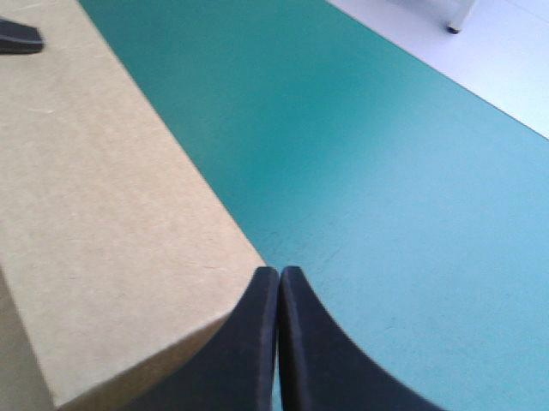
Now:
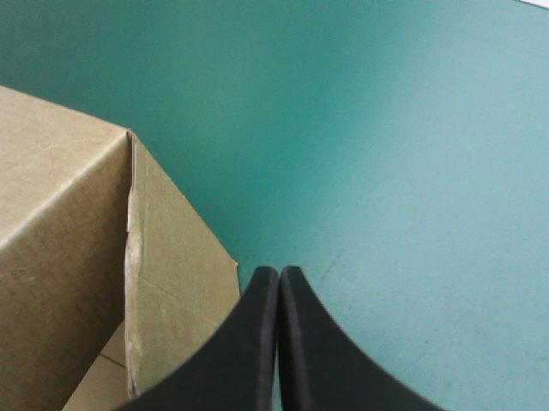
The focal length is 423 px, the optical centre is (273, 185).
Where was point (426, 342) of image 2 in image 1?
[403, 318]
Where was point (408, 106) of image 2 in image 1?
[414, 156]
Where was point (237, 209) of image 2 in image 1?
[277, 194]
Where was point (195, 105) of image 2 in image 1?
[255, 112]
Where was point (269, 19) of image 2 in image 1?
[322, 68]
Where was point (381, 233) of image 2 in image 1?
[382, 237]
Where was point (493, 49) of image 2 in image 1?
[477, 135]
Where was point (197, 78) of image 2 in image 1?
[261, 93]
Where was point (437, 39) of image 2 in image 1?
[440, 118]
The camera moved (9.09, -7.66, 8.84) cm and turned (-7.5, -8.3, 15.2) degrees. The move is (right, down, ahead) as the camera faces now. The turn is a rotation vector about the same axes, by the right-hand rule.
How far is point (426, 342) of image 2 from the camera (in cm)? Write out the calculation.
In image 1: (403, 318)
Lens distortion: small
With the camera's turn undone = (403, 318) rotated by (7.5, 8.3, -15.2) degrees = (493, 218)
Disparity in y = 218 - 342 = -124 px
Pixels from centre = 218 - 185 = 33 px
Depth = (focal length * move down - pixels from centre * move ahead) / disparity = (423 * (-7.66) - 33 * 8.84) / (-124) = (-3240.18 - 291.72) / (-124) = -3531.9 / (-124) = 28.5 cm
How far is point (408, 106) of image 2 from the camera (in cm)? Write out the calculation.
In image 1: (414, 156)
Lens distortion: small
With the camera's turn undone = (414, 156) rotated by (7.5, 8.3, -15.2) degrees = (468, 49)
Disparity in x = 468 - 408 = 60 px
Pixels from centre = 468 - 273 = 195 px
Depth = (focal length * move right - pixels from centre * move ahead) / disparity = (423 * 9.09 - 195 * 8.84) / 60 = (3845.07 - 1723.8) / 60 = 2121.27 / 60 = 35.4 cm
